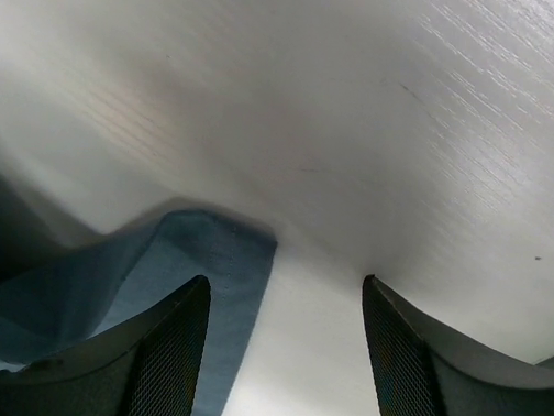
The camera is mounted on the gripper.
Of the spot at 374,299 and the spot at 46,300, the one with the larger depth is the spot at 46,300.
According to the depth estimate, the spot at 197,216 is 15.0 cm from the camera.
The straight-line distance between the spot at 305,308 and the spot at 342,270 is 2.6 cm.
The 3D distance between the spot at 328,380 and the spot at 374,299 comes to 8.3 cm.
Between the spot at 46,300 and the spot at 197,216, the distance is 6.9 cm.
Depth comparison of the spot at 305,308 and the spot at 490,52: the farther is the spot at 305,308.
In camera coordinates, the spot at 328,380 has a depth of 19.1 cm.
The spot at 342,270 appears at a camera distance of 15.0 cm.
